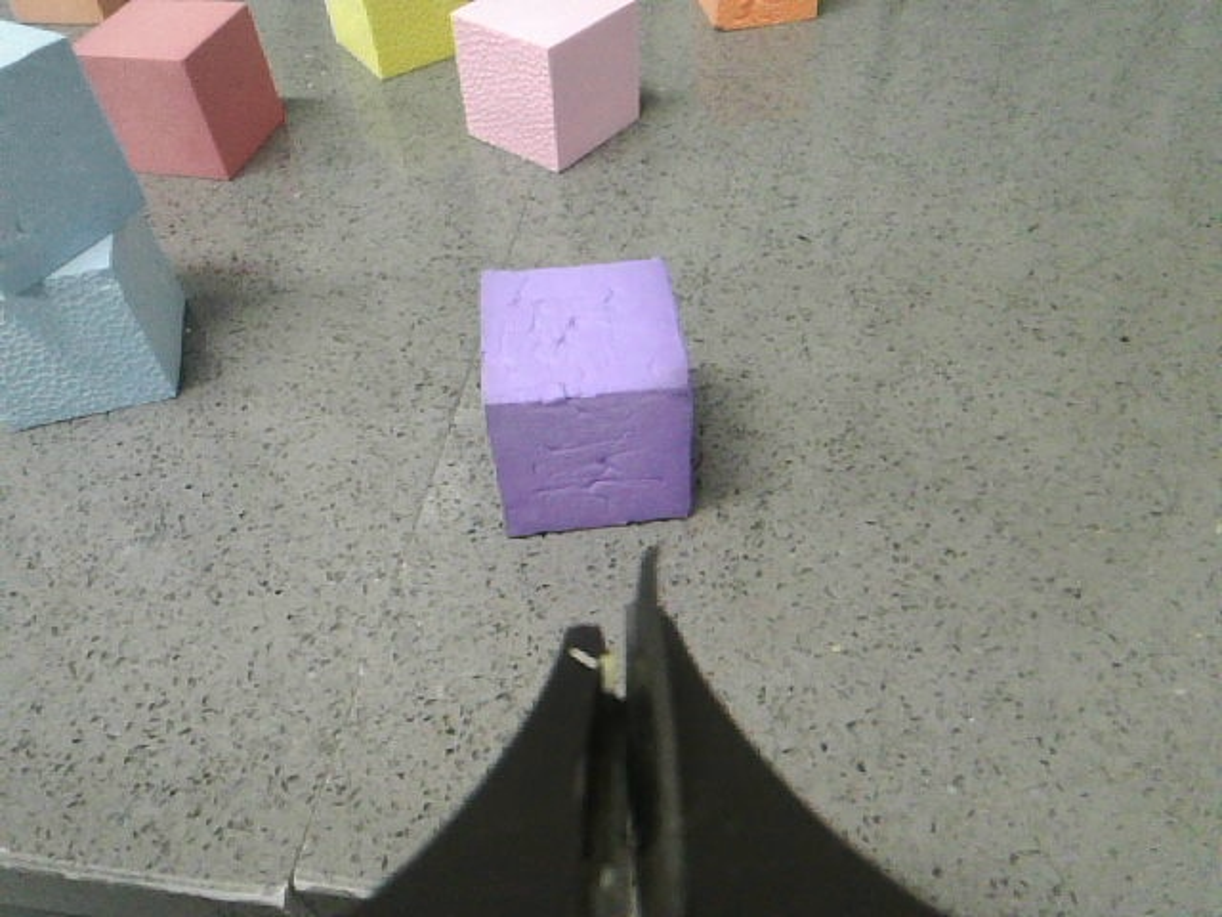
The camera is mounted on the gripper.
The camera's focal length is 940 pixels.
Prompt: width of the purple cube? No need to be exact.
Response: Around 6 cm.

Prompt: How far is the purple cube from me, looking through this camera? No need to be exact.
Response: Around 26 cm.

